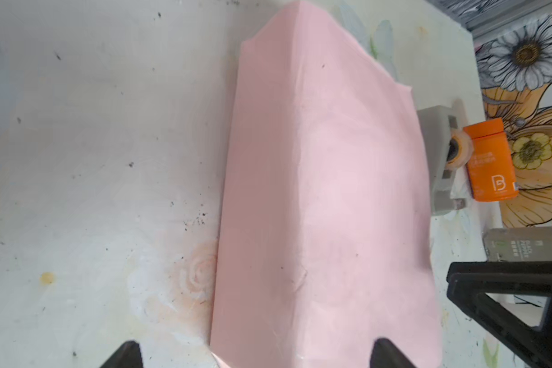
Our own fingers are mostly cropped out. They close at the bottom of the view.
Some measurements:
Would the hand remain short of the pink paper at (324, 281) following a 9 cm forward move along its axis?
No.
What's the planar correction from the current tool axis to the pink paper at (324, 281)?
Right 3.5 cm, down 2.1 cm.
